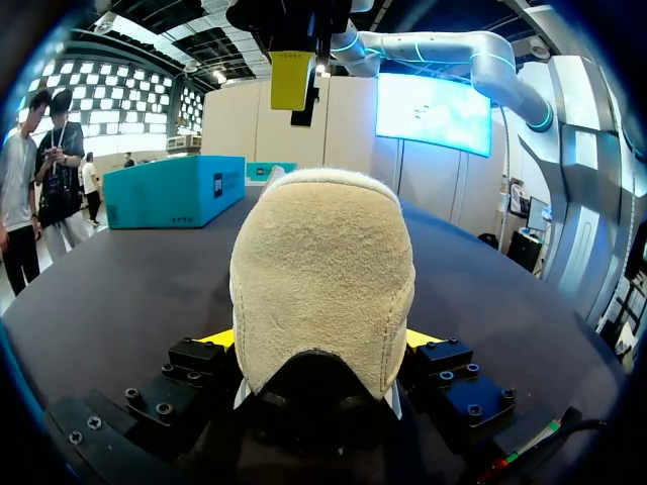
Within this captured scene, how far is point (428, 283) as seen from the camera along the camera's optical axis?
240 millimetres

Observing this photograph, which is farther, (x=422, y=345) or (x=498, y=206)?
(x=498, y=206)

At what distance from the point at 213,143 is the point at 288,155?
3.316 ft

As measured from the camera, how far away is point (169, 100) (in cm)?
387.8

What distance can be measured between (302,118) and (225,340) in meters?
0.203

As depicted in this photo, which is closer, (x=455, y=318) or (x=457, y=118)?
(x=455, y=318)

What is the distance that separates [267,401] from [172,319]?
0.511ft

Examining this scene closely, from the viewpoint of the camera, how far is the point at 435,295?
0.705ft

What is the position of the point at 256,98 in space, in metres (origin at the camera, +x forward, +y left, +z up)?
(1.902, 0.734, 1.680)

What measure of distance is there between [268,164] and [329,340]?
1.760 meters

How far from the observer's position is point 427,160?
1.989 m

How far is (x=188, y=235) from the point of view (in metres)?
0.327

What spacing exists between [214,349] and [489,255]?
483 mm

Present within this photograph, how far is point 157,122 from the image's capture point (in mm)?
3879

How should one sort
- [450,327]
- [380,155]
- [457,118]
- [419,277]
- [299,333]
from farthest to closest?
[380,155], [457,118], [419,277], [450,327], [299,333]

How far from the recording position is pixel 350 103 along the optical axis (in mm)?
1825

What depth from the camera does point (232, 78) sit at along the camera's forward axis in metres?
4.008

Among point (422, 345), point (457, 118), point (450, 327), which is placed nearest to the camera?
point (422, 345)

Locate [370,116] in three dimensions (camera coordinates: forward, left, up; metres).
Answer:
(1.853, -0.501, 1.338)

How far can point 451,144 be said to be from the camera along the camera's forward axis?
139.3 centimetres

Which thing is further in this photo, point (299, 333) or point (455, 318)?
point (455, 318)

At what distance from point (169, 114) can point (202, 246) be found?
6772 millimetres

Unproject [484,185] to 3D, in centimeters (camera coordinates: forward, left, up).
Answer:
(205.0, -207.4, 79.0)
